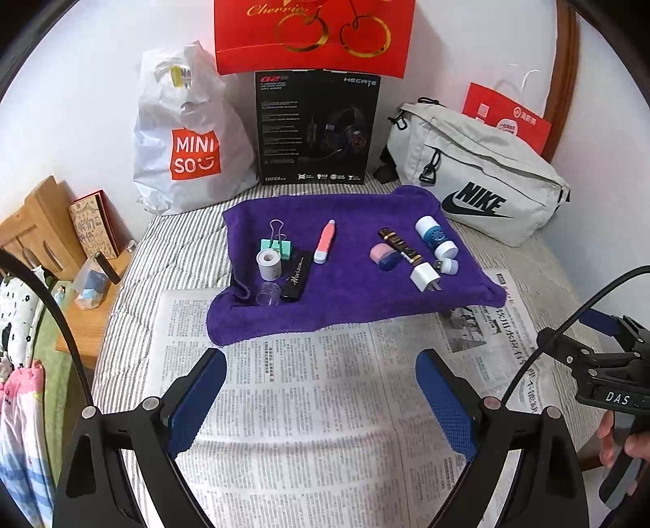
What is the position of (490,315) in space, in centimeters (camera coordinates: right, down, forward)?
(24.4, 4.8, 29.9)

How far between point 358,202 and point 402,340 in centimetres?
23.6

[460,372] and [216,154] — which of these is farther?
[216,154]

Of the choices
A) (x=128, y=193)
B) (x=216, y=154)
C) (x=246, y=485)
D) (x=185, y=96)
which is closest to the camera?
(x=246, y=485)

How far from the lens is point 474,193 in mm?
364

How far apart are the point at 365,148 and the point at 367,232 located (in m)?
0.18

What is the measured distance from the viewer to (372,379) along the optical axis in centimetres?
24.7

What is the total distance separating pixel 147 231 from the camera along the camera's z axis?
0.38 metres

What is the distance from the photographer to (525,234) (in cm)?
37.1

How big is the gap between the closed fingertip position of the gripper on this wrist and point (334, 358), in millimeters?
141

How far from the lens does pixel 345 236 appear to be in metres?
0.37

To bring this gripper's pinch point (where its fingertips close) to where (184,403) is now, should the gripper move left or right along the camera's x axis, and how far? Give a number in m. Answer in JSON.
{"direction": "left", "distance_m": 0.046}

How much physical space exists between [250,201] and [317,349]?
0.824ft

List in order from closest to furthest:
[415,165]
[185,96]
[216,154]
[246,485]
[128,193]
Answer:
[246,485], [185,96], [216,154], [415,165], [128,193]

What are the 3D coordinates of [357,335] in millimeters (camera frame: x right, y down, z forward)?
(41, 61, 281)

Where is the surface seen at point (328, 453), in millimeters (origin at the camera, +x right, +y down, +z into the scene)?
(7, 160, 193)

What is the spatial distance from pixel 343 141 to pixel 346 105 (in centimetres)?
7.3

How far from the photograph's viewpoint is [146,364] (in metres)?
0.24

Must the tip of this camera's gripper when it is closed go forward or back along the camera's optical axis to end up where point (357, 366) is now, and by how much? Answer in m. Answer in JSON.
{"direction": "forward", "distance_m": 0.126}

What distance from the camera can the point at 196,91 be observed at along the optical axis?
22.2 centimetres

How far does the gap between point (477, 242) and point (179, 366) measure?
20.26 inches

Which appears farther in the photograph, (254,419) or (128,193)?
(128,193)

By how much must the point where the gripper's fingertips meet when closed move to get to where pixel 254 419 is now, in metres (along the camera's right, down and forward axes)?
(-0.065, 0.100, 0.082)

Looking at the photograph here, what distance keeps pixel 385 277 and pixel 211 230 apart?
0.943ft

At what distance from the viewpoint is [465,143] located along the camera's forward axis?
33.9cm

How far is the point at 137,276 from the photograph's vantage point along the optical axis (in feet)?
1.04
